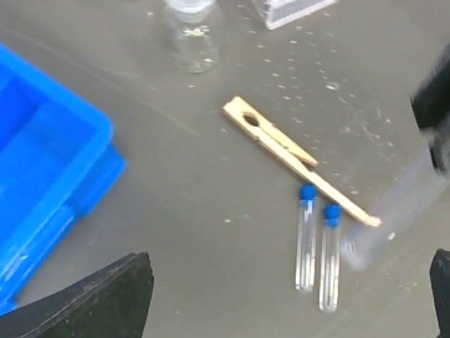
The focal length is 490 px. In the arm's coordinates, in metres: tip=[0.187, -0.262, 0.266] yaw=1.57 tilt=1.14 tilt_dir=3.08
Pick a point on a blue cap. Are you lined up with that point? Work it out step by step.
Blue cap: pixel (308, 191)
Spot straight below the gripper: (248, 306)
Gap right in the image ≈ 0.047 m
Gap up in the image ≈ 0.093 m
Image right, in the arm's axes = (cos(yaw), sin(yaw)) = (cos(1.57), sin(1.57)) = (0.001, 1.000)
Image up, in the arm's axes = (-sin(yaw), cos(yaw)) = (-1.000, 0.001)
Move = gap right × image right + gap up × image up = 0.047 × (0.001, 1.000) + 0.093 × (-1.000, 0.001) = (-0.093, 0.047) m
Goal = tip + move = (0.187, -0.262) + (-0.093, 0.047) = (0.094, -0.215) m
Length of the move = √((-0.093)² + 0.047²) = 0.104 m
Lined up (within 0.02 m)? 0.104 ≥ 0.02, so no
